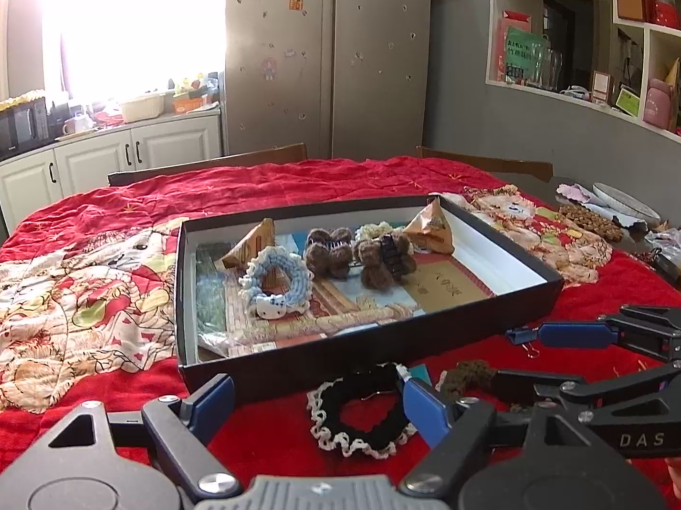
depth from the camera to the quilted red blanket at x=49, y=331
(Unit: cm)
25.3 centimetres.
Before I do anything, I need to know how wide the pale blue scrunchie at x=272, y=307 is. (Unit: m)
0.058 metres.
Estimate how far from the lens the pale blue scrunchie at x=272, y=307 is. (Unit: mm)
267 millimetres.
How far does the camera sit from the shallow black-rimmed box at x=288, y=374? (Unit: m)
0.208 metres.
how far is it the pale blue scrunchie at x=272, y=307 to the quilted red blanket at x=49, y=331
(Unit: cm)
21.3 centimetres.
